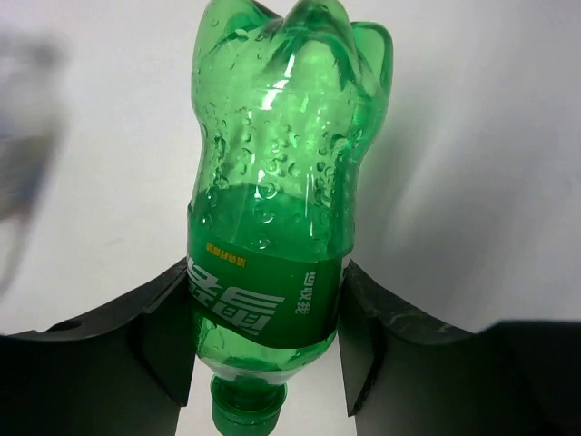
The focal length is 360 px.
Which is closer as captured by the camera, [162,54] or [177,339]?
[177,339]

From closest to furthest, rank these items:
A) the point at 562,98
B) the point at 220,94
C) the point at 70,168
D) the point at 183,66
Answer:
the point at 220,94
the point at 562,98
the point at 183,66
the point at 70,168

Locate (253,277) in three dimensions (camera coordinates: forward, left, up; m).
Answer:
(0.102, 0.009, -0.016)

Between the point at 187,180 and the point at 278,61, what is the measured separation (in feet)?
0.538

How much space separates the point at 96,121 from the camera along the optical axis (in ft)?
0.816

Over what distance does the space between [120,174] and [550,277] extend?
28.3cm

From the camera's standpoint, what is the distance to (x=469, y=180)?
0.207m

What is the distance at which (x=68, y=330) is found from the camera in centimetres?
6.9

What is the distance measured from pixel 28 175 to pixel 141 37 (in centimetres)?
13.5

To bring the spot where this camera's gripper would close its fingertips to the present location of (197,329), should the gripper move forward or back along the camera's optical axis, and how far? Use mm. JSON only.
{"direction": "back", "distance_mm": 29}

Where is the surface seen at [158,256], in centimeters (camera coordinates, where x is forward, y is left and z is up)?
(25.3, 8.9, -2.5)

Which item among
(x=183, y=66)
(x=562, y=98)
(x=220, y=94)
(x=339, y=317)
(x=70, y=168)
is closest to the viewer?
(x=220, y=94)

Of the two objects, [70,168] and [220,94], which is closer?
[220,94]

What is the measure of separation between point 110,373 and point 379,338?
55 millimetres

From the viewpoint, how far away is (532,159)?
0.654 feet

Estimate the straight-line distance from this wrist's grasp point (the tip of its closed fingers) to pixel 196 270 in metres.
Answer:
0.044

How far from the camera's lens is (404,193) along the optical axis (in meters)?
0.215

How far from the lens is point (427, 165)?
0.211 m

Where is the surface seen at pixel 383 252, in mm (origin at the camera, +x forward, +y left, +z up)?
(222, -62, -19)

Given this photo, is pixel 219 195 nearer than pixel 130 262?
Yes

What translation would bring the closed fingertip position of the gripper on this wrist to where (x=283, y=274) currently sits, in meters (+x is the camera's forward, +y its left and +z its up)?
(-0.048, -0.005, 0.002)

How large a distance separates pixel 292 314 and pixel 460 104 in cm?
16.7

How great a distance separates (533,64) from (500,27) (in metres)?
0.027

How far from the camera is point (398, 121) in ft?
0.690

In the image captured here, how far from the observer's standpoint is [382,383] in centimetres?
7.6

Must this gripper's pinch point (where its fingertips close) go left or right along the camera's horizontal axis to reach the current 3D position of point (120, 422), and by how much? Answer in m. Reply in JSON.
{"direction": "left", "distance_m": 0.030}

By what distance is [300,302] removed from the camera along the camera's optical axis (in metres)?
0.107
